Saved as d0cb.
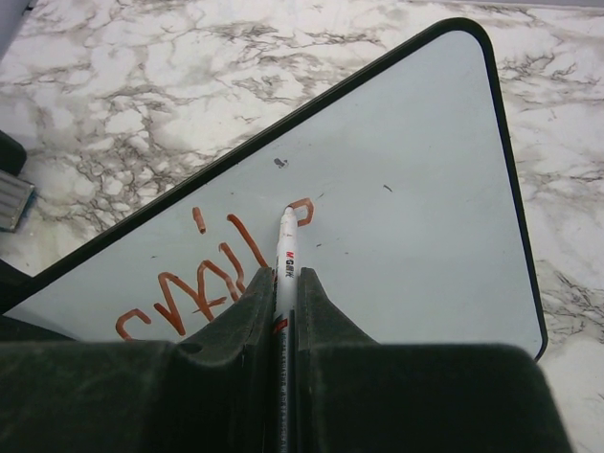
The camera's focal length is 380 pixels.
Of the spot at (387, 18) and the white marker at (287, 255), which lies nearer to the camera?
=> white marker at (287, 255)
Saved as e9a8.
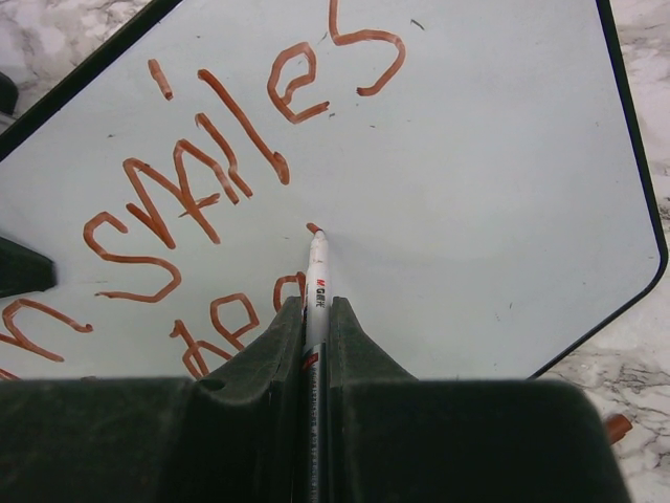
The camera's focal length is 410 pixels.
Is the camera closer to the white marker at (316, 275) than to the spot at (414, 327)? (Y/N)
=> Y
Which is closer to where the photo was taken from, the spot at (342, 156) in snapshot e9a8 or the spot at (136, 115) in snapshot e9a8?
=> spot at (136, 115) in snapshot e9a8
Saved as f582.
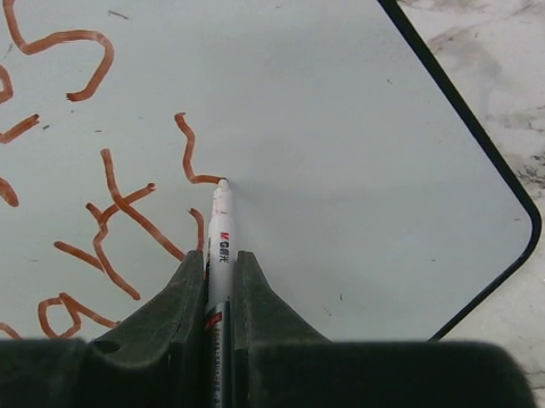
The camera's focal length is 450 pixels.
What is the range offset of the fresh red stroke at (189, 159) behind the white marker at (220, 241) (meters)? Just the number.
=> 0.028
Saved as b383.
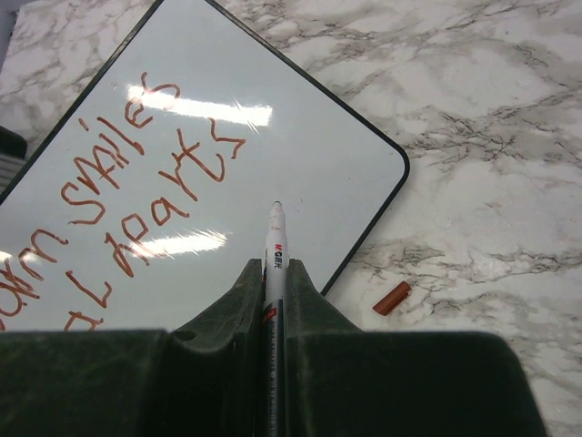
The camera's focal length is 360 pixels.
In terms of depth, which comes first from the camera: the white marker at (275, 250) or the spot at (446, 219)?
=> white marker at (275, 250)
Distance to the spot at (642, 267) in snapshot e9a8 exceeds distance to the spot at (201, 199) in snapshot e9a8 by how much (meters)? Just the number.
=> 0.103
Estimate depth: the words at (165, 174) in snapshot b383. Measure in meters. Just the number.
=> 0.338
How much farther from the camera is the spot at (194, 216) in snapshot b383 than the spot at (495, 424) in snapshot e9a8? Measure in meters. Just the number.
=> 0.309
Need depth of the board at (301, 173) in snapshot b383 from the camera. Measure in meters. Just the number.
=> 0.354
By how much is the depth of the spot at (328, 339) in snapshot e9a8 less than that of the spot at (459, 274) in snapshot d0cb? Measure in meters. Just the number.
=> 0.125
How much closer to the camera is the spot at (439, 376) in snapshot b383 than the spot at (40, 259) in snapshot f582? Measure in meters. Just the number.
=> 0.138
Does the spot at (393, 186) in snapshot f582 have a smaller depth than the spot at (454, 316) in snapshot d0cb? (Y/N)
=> Y
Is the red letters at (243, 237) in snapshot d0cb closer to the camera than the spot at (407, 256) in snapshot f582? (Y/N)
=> Y
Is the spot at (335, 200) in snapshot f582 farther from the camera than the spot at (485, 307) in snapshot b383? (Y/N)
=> N
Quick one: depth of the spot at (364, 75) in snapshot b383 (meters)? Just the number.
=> 0.431
